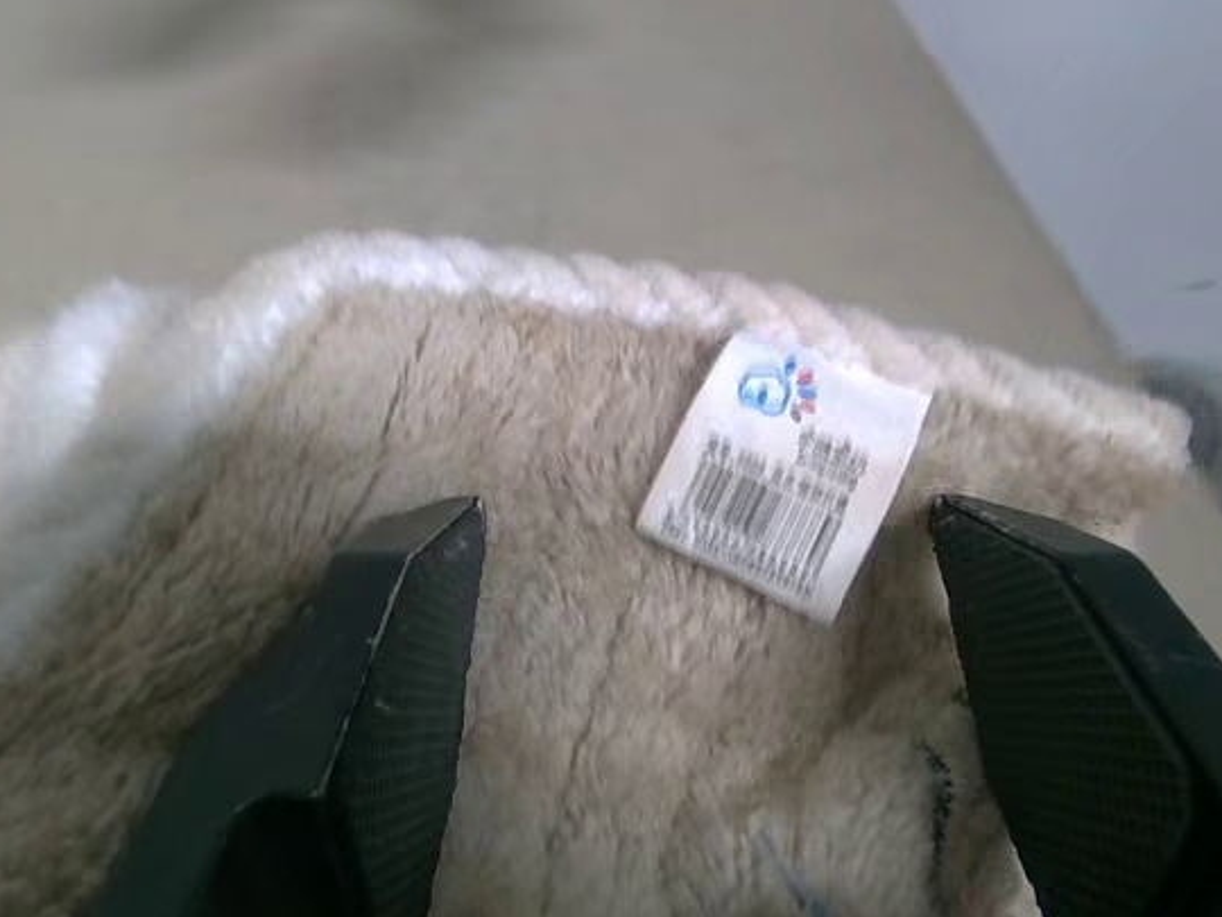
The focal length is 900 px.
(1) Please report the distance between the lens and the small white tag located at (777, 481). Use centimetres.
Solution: 10.7 centimetres.
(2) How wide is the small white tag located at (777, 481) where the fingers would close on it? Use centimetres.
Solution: I'd say 2.6 centimetres.
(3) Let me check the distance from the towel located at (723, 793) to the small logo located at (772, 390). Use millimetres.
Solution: roughly 48 millimetres
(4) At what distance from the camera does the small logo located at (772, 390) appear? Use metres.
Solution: I'd say 0.111 metres.
